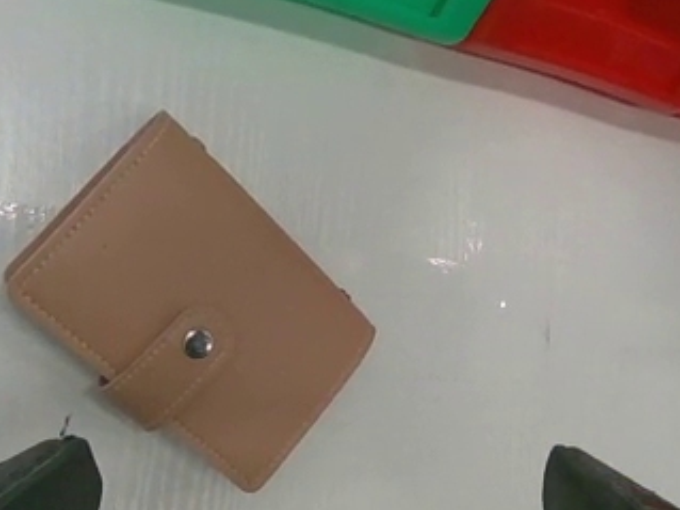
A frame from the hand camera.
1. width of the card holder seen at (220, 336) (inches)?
The card holder seen at (220, 336): about 4.1 inches.
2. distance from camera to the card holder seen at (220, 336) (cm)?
I'd estimate 26.2 centimetres.
